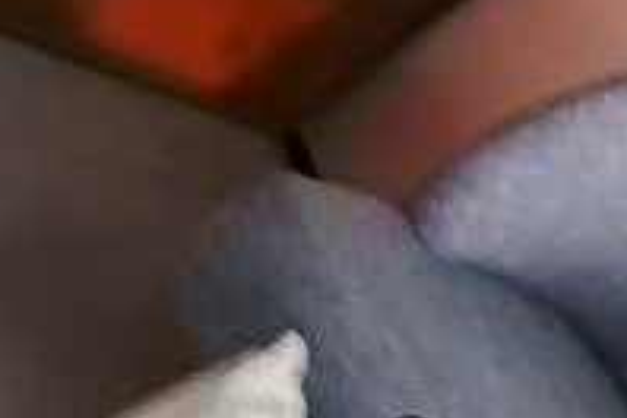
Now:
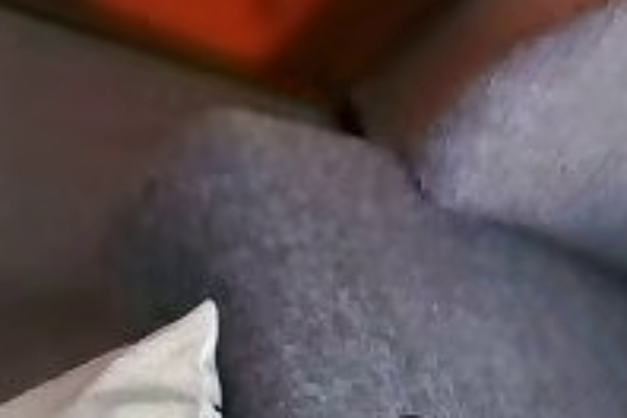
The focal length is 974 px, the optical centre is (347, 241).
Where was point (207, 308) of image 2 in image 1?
[294, 338]
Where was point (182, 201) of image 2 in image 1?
[260, 250]
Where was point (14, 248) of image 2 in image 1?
[39, 263]
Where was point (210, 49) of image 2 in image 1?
[179, 77]
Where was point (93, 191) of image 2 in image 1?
[96, 211]
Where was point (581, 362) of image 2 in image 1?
[537, 378]
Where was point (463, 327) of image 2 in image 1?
[463, 352]
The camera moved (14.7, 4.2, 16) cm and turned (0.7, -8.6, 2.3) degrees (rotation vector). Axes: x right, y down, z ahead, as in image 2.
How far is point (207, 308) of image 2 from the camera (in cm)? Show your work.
Match in image 1: (294, 338)
Lens distortion: small
Corrected for the turn = (294, 338) rotated by (-0.7, 8.6, -2.3) degrees = (445, 350)
Disparity in x = 445 - 207 = 238 px
Pixels from centre = 445 - 347 = 98 px
Depth = (focal length * move right - pixels from centre * move ahead) / disparity = (974 * 14.7 - 98 * 16) / 238 = (14317.8 - 1568) / 238 = 12749.8 / 238 = 53.6 cm
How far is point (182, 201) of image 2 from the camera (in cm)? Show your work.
Match in image 1: (260, 250)
Lens distortion: small
Corrected for the turn = (260, 250) rotated by (-0.7, 8.6, -2.3) degrees = (407, 262)
Disparity in x = 407 - 182 = 225 px
Pixels from centre = 407 - 347 = 60 px
Depth = (focal length * move right - pixels from centre * move ahead) / disparity = (974 * 14.7 - 60 * 16) / 225 = (14317.8 - 960) / 225 = 13357.8 / 225 = 59.4 cm
